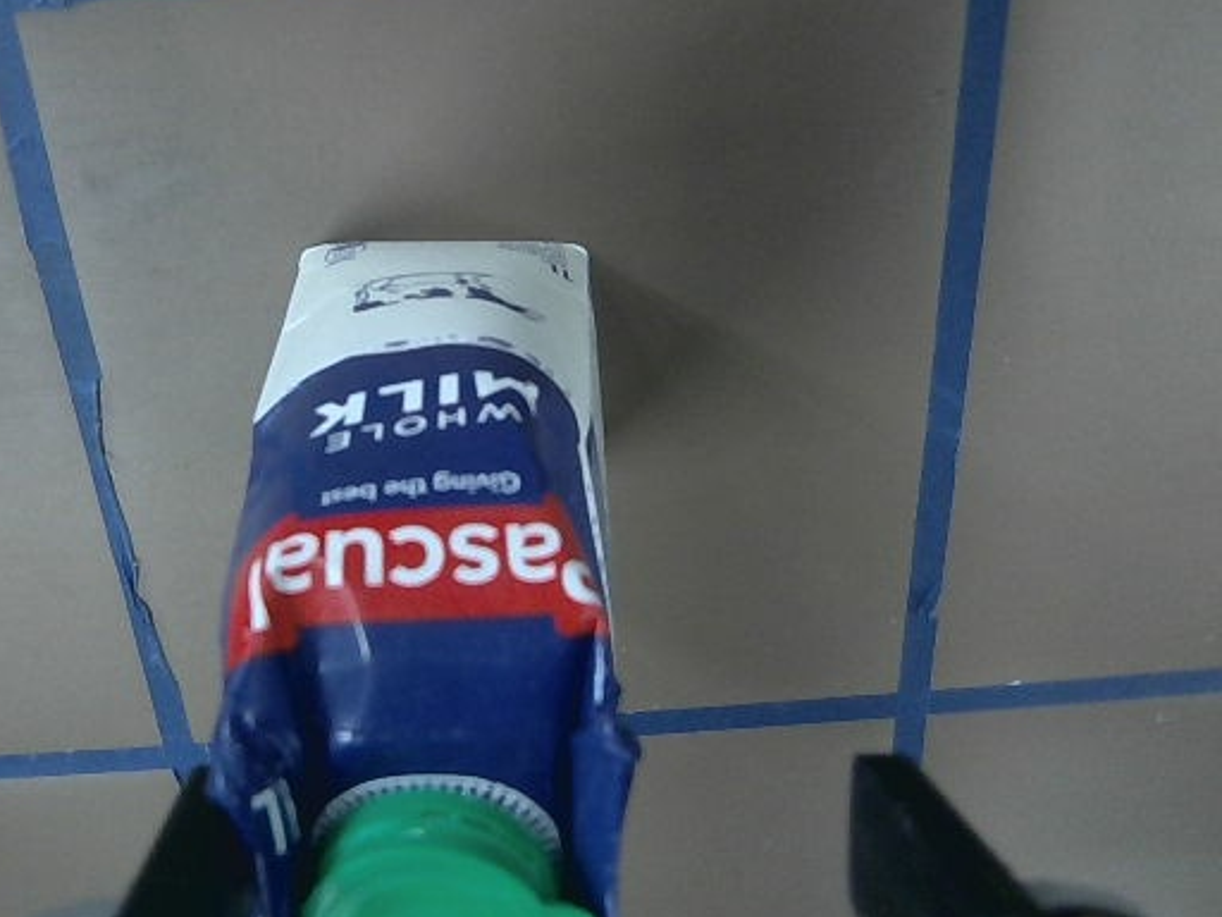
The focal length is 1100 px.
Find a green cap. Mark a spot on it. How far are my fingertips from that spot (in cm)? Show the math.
Where the fingertips would meet: at (547, 801), depth ≈ 16.0 cm
Green cap: at (435, 882), depth ≈ 12.5 cm
Ahead = object depth − fingertip depth = 12.5 − 16.0 = -3.5 cm
Right of the fingertips ≈ -1.5 cm
Down from the fingertips ≈ -0.4 cm
Total distance = √(ahead² + right² + down²) = √((-3.5)² + (-1.5)² + (-0.4)²) = 3.8 cm
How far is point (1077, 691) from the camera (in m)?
0.354
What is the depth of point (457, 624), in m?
0.134
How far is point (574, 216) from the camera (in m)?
0.287
